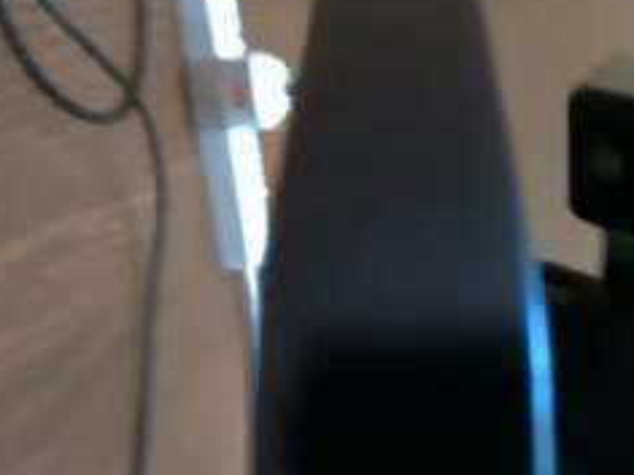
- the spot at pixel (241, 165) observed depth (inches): 24.9
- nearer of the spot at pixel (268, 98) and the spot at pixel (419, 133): spot at pixel (419, 133)
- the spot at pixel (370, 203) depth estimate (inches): 2.4
